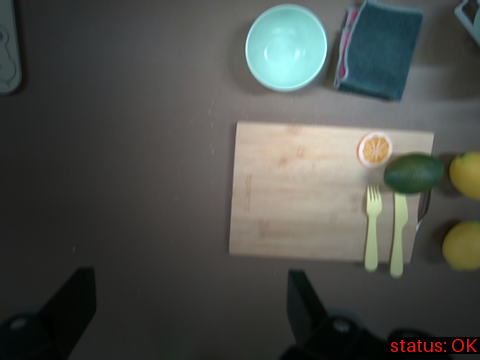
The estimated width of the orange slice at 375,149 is 5.9 centimeters.
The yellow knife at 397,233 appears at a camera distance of 56.7 centimeters.
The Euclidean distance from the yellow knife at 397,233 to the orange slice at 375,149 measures 16.0 centimeters.
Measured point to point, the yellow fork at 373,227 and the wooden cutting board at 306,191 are 13.5 centimeters apart.
